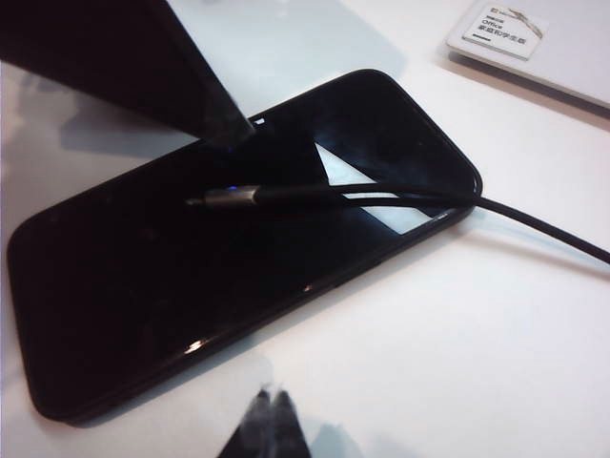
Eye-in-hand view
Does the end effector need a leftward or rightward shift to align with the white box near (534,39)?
right

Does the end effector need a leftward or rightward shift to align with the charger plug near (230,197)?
left

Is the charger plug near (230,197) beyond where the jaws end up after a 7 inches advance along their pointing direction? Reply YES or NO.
NO

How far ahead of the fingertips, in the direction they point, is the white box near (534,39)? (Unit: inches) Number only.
5.9

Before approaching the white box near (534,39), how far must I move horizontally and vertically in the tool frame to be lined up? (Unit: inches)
4.2 to the right / 2.0 up

